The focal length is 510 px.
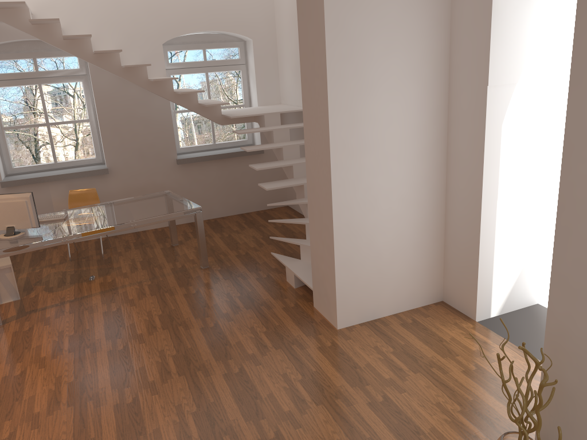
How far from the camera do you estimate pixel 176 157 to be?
7450 mm

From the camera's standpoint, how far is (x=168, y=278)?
577 centimetres

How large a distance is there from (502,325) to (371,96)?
2.81 metres

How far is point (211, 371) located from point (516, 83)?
3258 mm

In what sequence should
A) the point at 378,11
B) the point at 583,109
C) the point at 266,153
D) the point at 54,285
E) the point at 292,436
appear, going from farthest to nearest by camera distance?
the point at 266,153, the point at 54,285, the point at 378,11, the point at 292,436, the point at 583,109

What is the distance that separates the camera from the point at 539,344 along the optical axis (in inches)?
187

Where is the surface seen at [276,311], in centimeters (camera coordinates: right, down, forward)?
(-17, 87, 483)

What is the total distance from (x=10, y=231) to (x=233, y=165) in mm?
3438

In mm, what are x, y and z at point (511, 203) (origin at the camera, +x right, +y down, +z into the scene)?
(1818, -141, 4237)

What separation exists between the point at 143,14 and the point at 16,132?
3.31 m

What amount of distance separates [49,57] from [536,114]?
604 centimetres

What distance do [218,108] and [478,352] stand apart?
14.9 feet

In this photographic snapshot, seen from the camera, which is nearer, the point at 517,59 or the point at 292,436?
the point at 292,436

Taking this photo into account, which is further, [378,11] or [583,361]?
[378,11]

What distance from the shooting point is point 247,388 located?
12.2 ft

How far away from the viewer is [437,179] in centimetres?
444

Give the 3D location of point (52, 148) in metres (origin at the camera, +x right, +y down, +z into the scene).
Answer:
(-3.37, -1.00, 7.10)

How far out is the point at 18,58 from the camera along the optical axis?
6661 mm

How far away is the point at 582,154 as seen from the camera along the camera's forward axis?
1.94m

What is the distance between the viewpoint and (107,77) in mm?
6830

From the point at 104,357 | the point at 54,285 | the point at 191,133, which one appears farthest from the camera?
the point at 191,133

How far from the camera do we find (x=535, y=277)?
15.0ft

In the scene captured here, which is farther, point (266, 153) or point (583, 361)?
point (266, 153)
